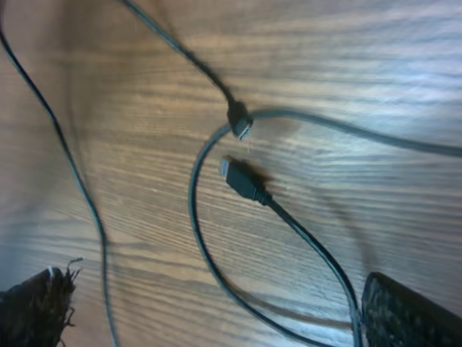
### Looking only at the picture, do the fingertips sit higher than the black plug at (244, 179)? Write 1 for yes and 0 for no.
0

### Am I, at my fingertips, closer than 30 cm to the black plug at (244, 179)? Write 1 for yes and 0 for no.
1

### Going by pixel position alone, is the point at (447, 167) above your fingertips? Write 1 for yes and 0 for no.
1

